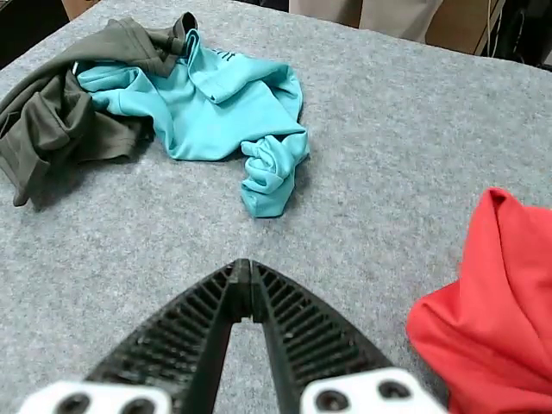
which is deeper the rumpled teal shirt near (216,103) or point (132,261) rumpled teal shirt near (216,103)
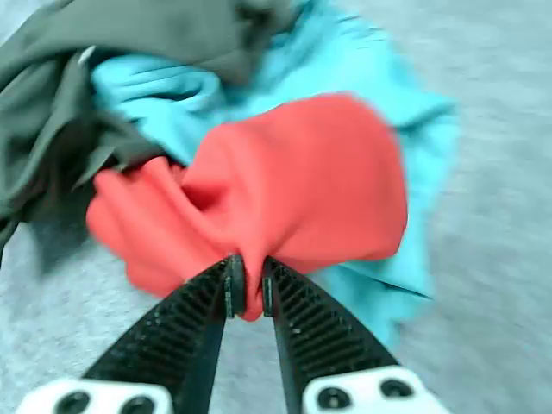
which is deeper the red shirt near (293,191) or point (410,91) point (410,91)
